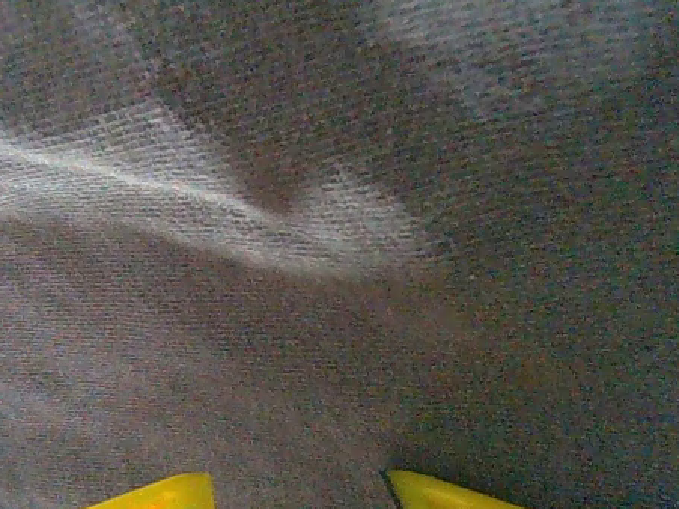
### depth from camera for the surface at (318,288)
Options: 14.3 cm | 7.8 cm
7.8 cm

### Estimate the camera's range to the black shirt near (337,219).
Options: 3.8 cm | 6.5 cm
6.5 cm

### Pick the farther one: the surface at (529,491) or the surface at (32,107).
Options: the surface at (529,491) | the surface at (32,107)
the surface at (529,491)

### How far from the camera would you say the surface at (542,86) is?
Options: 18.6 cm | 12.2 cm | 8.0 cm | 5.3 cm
5.3 cm

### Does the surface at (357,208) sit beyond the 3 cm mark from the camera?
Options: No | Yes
Yes

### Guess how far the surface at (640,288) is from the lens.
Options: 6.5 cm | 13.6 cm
6.5 cm

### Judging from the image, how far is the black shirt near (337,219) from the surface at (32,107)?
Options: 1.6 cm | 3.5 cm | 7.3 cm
3.5 cm

